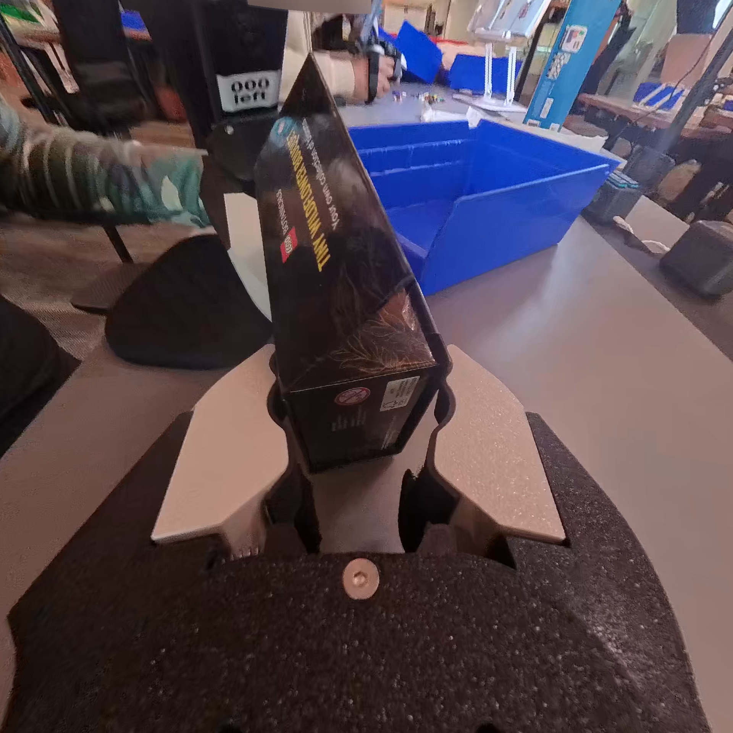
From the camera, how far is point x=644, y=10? Roughly 3.588 metres.
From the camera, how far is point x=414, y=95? Roughly 1.008 metres.
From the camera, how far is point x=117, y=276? Roughly 0.372 metres.
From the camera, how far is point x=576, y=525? Roughly 0.062 metres.
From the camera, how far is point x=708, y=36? Roughly 1.634 metres.
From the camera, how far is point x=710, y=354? Roughly 0.300 metres.
